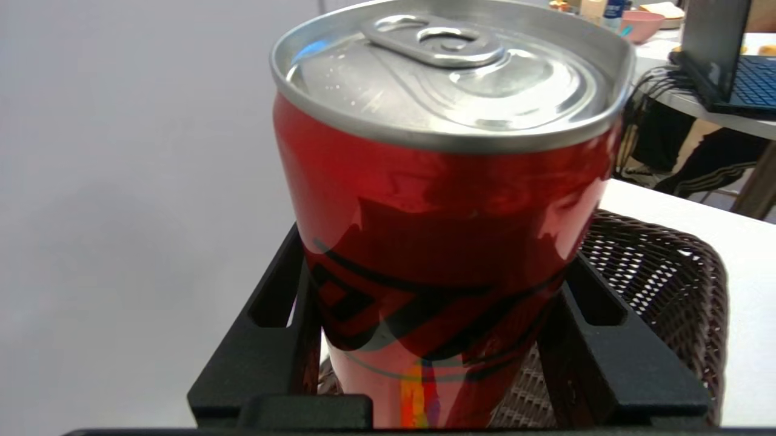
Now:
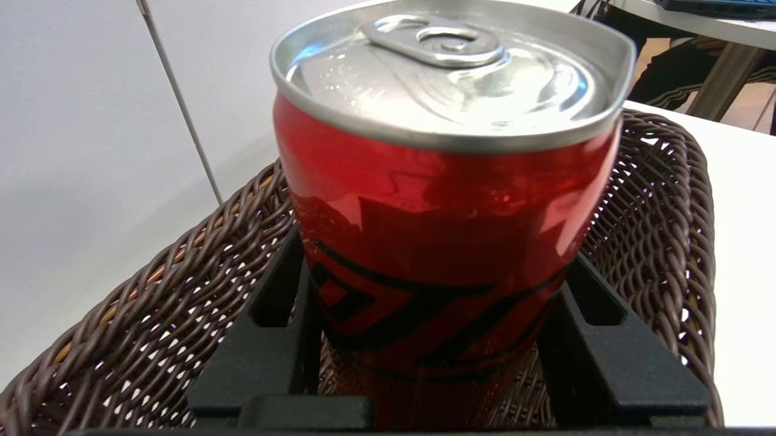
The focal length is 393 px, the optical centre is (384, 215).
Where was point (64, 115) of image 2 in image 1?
[278, 222]
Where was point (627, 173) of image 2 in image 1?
[669, 274]
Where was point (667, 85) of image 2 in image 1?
[721, 160]
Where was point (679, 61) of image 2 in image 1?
[732, 139]
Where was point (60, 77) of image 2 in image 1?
[281, 199]
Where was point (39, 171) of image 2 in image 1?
[258, 257]
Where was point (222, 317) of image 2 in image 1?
hidden
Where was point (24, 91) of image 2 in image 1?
[264, 210]
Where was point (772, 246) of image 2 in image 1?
out of view
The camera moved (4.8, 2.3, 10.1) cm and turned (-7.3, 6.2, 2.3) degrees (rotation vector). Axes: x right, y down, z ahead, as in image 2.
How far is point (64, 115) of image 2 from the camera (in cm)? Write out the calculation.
In image 1: (278, 222)
Lens distortion: small
With the camera's turn undone = (278, 222) rotated by (7.3, -6.2, -2.3) degrees = (229, 176)
Parallax in x = 229 - 64 = 165 px
Pixels from centre = 229 - 384 = -155 px
Depth = (focal length * move right - pixels from centre * move ahead) / parallax = (393 * 4.8 - (-155) * 10.1) / 165 = (1886.4 - (-1565.5)) / 165 = 3451.9 / 165 = 20.9 cm
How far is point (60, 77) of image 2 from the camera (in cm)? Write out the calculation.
In image 1: (281, 199)
Lens distortion: small
With the camera's turn undone = (281, 199) rotated by (7.3, -6.2, -2.3) degrees = (231, 152)
Parallax in x = 231 - 60 = 171 px
Pixels from centre = 231 - 384 = -153 px
Depth = (focal length * move right - pixels from centre * move ahead) / parallax = (393 * 4.8 - (-153) * 10.1) / 171 = (1886.4 - (-1545.3)) / 171 = 3431.7 / 171 = 20.1 cm
